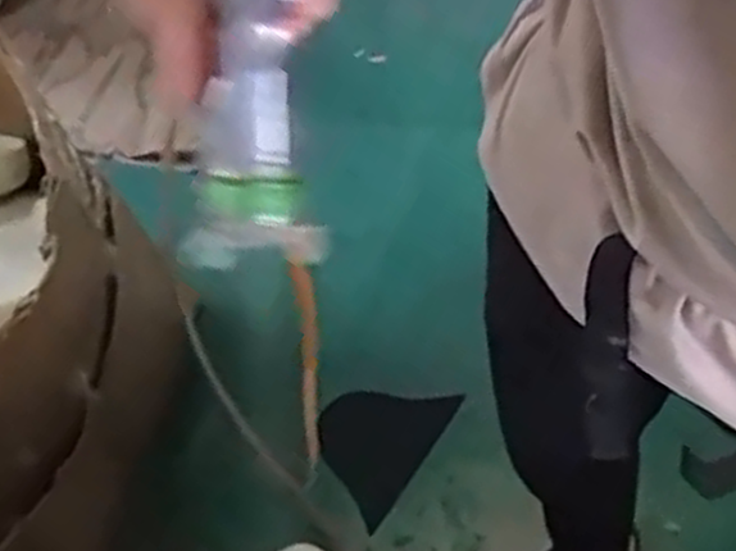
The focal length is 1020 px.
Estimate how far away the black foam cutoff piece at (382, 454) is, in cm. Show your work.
Endpoints: (319, 415), (456, 414)
True size ≈ 19.2 cm
Apparent size = √((456 − 319)² + (415 − 414)²) = 137 px
Distance = focal length × true size ÷ apparent size = 1020 × 19.2 ÷ 137 = 142.9 cm
